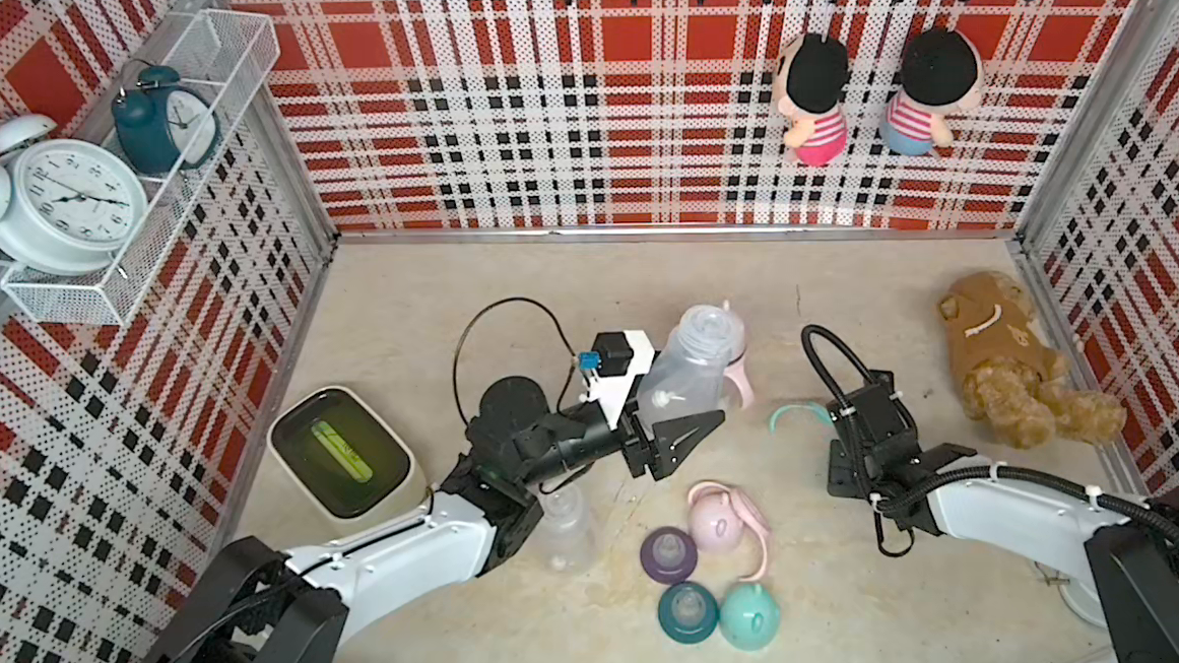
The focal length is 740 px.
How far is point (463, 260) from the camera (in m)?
1.229
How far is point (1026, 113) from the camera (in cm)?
110.6
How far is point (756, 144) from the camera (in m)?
1.172
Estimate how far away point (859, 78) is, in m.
1.074
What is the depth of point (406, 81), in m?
1.061
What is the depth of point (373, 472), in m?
0.897
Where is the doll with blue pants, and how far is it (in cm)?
(942, 70), 93.9 cm
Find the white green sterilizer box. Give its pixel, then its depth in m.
(346, 461), 0.916 m
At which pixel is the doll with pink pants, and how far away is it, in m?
(810, 81), 0.960 m
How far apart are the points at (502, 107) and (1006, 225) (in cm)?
86.5
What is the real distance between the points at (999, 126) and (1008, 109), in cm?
3.2
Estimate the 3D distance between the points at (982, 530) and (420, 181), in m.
0.961
